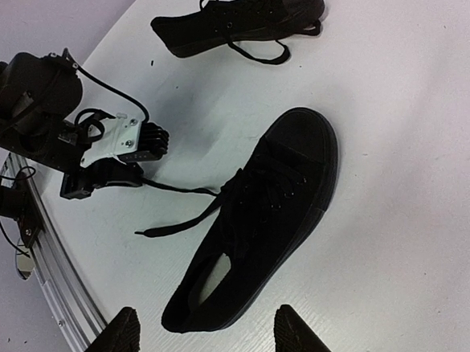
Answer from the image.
wrist view, how much up or down to line the jaws with the shoe located at (281, 13)? (Unit: millimeters)
Answer:
143 mm up
If you want to line up with the shoe located at (281, 13), is it a left or a right move?
Answer:
Right
In the approach direction, what's the distance between the fingertips and the shoe located at (281, 13)? (Unit: millimeters)
Answer:
307 mm
